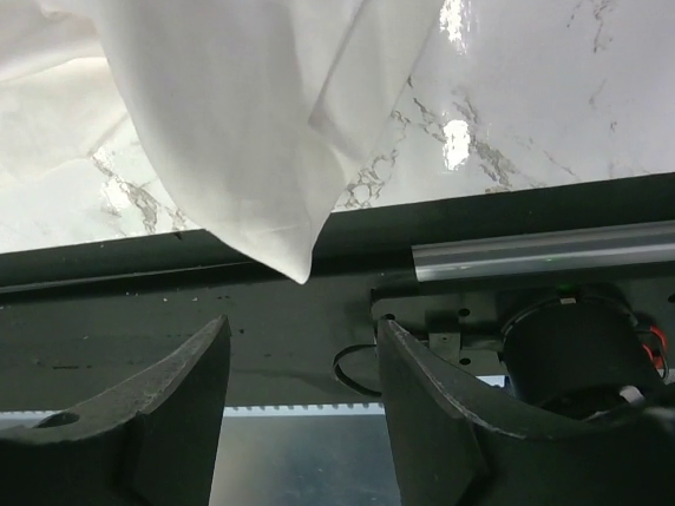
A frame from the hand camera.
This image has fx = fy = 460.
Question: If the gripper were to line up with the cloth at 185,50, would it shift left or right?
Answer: left

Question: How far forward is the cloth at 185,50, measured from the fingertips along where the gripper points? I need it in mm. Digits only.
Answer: 57

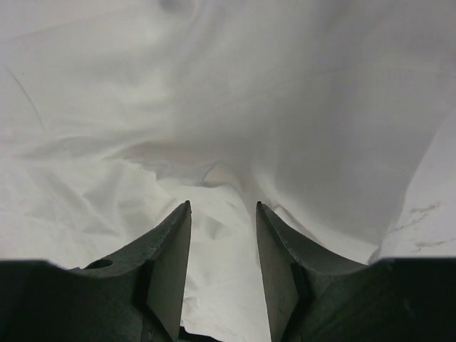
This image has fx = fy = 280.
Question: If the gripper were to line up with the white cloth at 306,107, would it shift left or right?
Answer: right

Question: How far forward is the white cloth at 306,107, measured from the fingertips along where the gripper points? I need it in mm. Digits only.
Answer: 55

